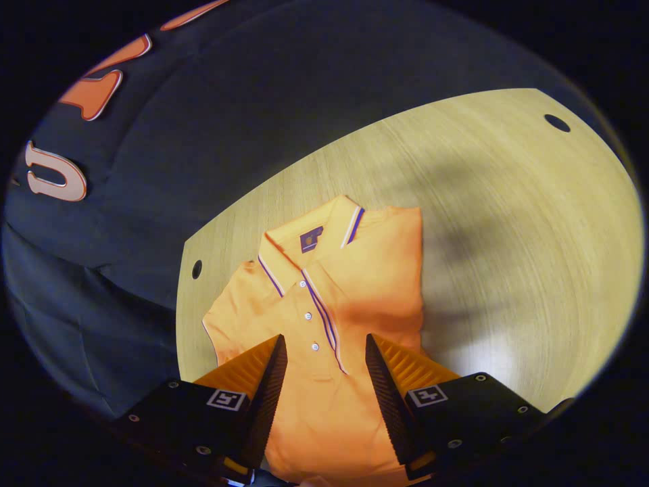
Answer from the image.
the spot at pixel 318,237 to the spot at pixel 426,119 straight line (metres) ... 0.266
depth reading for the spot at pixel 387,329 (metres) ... 0.187
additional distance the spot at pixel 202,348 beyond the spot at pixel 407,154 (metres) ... 0.114
